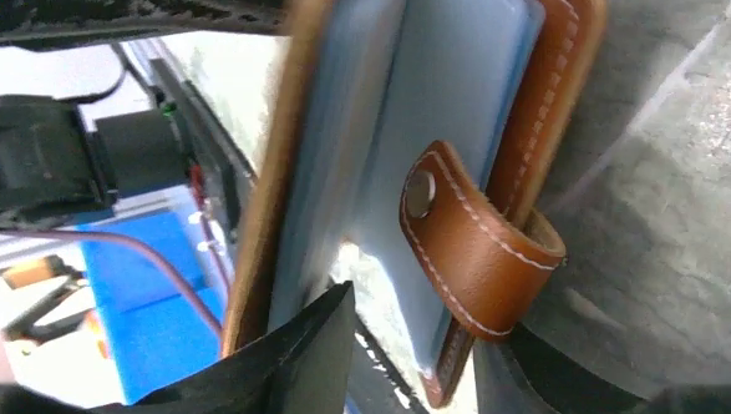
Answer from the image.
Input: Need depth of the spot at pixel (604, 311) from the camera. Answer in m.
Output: 0.109m
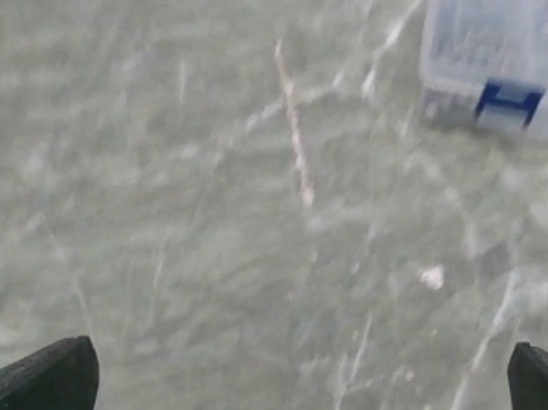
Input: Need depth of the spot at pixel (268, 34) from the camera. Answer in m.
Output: 0.402m
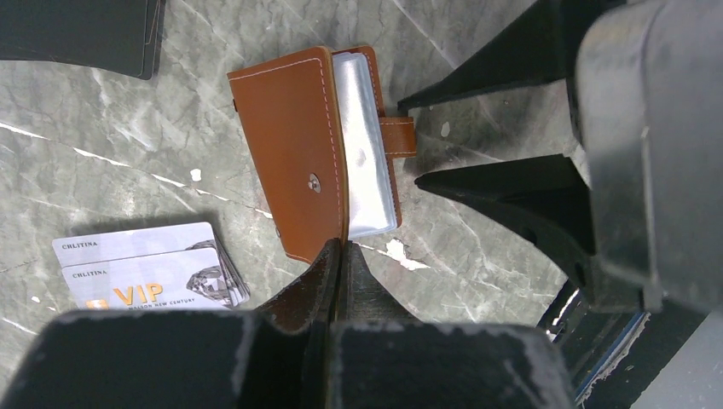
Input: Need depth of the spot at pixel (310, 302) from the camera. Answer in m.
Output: 0.085m
